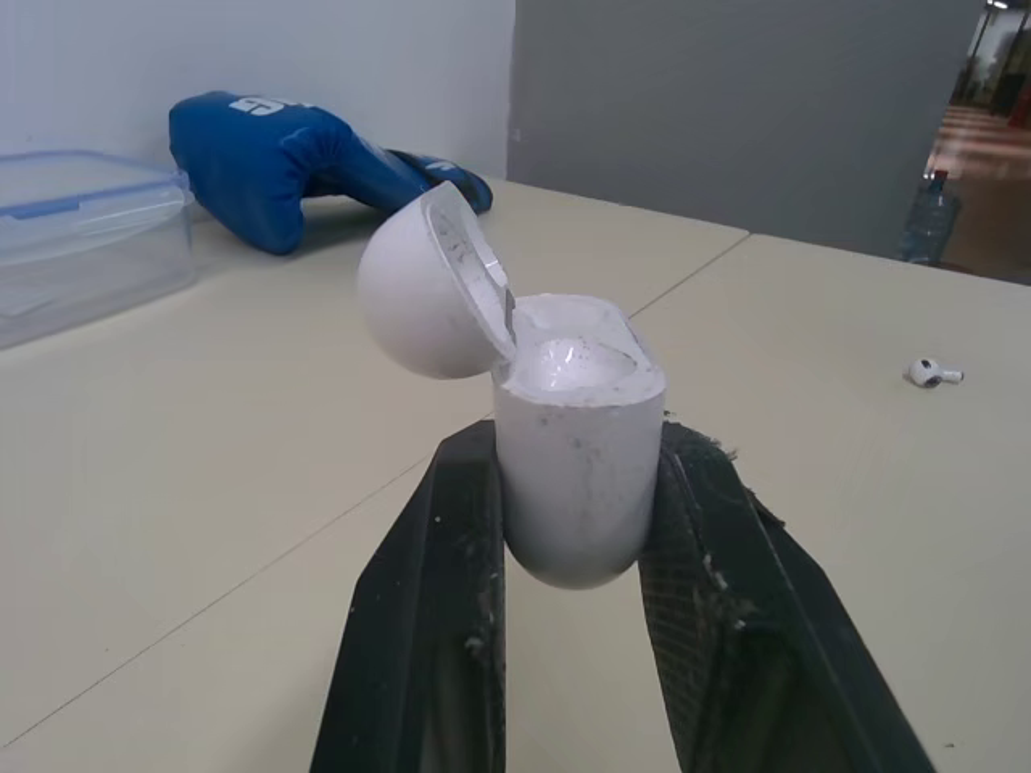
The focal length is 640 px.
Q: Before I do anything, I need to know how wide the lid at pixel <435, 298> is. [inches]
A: About 0.7 in
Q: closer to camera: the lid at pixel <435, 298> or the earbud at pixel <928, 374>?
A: The lid
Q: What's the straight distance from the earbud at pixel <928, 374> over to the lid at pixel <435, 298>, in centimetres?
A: About 40.4 cm
